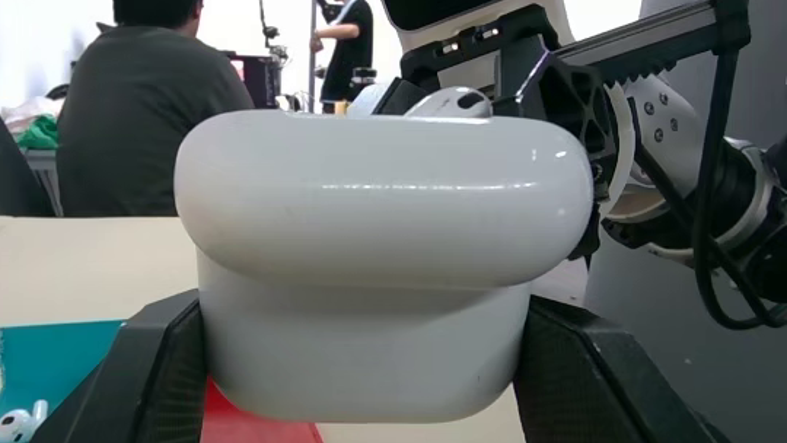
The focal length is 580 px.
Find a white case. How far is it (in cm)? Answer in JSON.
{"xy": [382, 260], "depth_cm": 7.2}
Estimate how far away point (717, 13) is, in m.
0.137
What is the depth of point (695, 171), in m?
0.229
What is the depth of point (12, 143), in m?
1.131
